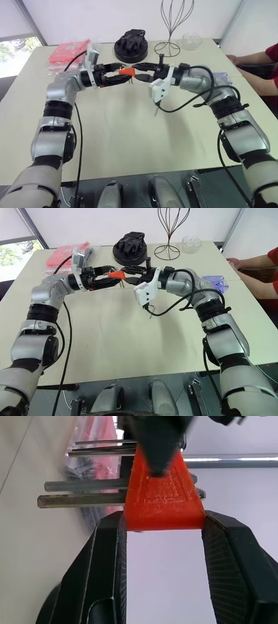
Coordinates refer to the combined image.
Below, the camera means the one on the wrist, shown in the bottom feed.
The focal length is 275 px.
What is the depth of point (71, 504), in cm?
11.4
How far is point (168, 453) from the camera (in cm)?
9.9
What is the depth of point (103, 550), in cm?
7.2
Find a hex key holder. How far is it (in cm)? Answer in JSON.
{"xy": [163, 499], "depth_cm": 9.9}
